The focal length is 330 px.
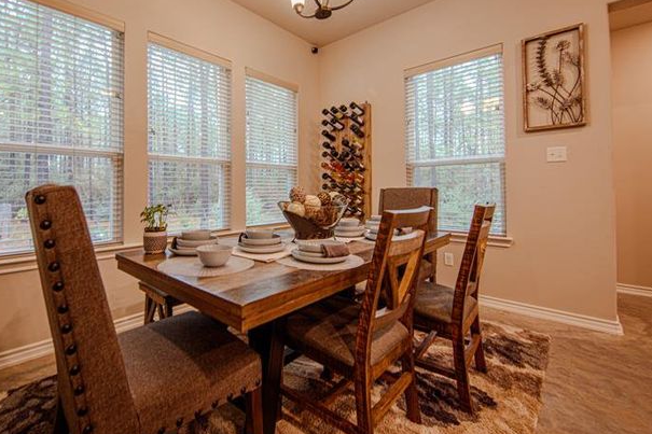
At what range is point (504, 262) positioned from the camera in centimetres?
319

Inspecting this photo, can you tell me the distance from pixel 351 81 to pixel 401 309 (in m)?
3.13

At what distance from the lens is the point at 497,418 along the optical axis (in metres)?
1.72

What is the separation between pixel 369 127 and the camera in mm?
3696

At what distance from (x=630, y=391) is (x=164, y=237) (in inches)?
95.9

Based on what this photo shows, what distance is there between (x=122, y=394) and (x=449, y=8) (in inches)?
149

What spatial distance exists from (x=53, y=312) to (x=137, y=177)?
70.4 inches

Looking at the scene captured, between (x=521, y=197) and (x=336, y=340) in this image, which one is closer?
(x=336, y=340)

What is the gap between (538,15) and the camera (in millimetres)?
2825

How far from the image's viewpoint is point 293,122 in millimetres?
3737

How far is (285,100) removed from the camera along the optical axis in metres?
3.59

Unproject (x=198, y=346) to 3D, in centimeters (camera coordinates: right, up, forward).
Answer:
(-45, -43, 110)

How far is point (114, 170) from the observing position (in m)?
2.10

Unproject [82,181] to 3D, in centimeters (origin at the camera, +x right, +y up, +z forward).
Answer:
(-168, 24, 194)

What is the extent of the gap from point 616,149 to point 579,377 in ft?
8.90

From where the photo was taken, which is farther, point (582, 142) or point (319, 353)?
point (582, 142)

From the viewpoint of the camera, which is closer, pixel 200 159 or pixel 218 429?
pixel 218 429

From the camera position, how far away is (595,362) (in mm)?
2360

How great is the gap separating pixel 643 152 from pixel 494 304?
2.10 meters

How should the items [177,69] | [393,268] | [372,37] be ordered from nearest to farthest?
1. [393,268]
2. [177,69]
3. [372,37]

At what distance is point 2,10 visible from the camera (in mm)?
1478

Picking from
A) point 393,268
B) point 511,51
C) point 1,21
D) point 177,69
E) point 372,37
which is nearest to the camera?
point 393,268

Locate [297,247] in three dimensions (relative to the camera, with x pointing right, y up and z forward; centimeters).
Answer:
(-15, -12, 147)
